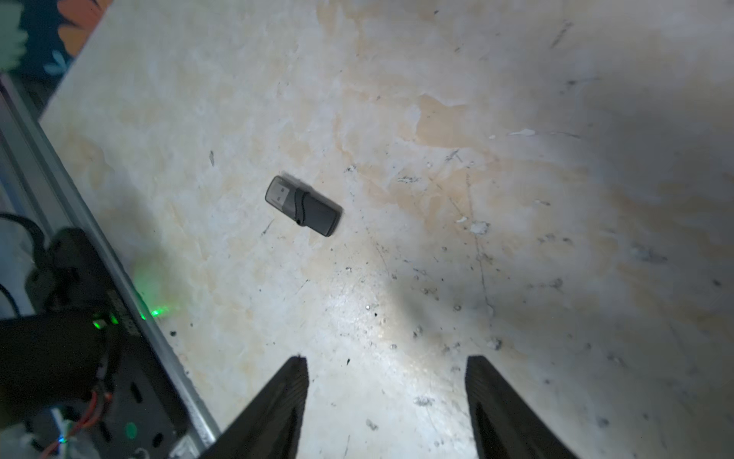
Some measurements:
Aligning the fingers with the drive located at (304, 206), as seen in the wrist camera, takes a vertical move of 23mm up.
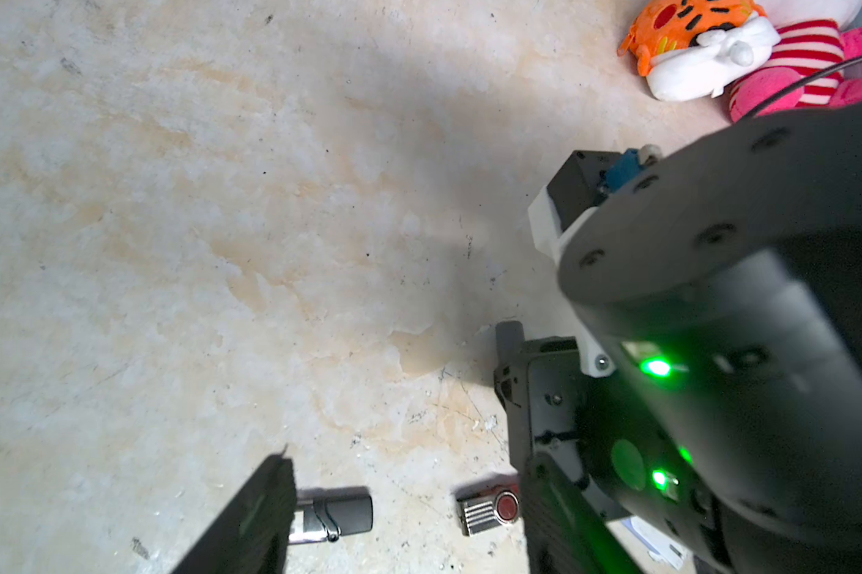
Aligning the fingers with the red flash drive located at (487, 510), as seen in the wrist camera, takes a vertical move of 154mm down.
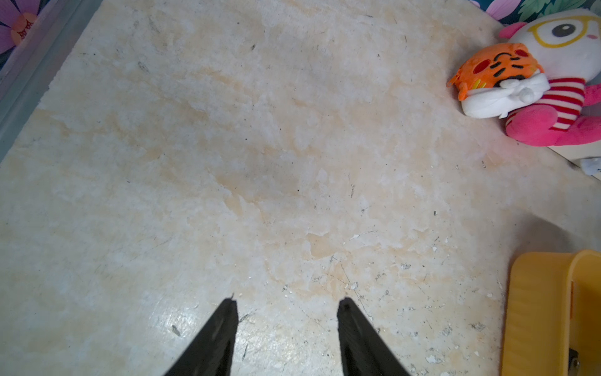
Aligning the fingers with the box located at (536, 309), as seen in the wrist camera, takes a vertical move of 163mm down.
